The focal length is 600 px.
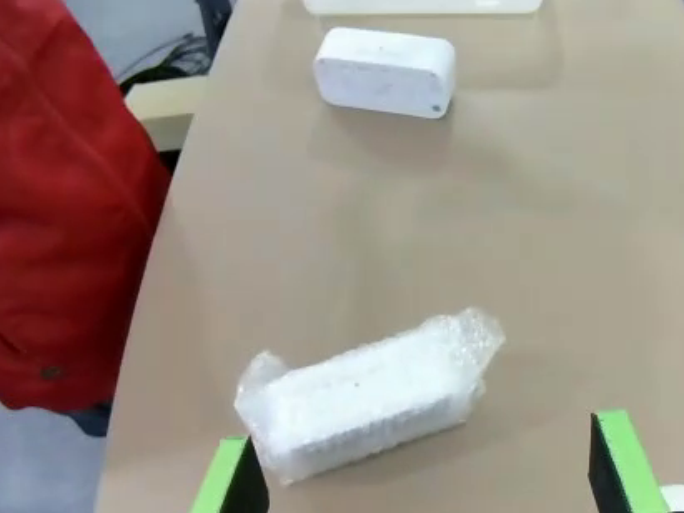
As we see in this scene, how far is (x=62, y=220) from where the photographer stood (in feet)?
1.694

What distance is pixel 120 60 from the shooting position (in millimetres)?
2231

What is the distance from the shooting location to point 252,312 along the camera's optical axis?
1.702ft

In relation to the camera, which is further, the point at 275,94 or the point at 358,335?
the point at 275,94

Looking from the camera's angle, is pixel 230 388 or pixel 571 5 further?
pixel 571 5

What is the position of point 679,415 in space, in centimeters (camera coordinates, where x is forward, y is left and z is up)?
(40.9, -26.1, -12.5)

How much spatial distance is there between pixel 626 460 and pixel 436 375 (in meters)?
0.278

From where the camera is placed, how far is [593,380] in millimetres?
438

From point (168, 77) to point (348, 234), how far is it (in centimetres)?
172.7

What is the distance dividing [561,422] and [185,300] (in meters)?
0.337

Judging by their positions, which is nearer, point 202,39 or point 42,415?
point 42,415

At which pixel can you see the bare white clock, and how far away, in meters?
[385, 72], 0.565 meters

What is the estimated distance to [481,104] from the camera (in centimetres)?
60.4

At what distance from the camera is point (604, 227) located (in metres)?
0.507

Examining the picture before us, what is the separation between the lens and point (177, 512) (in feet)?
1.431

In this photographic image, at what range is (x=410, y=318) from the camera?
492 millimetres

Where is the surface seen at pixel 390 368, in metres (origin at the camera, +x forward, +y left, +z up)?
(0.389, -0.031, -0.073)

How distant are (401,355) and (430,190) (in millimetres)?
212
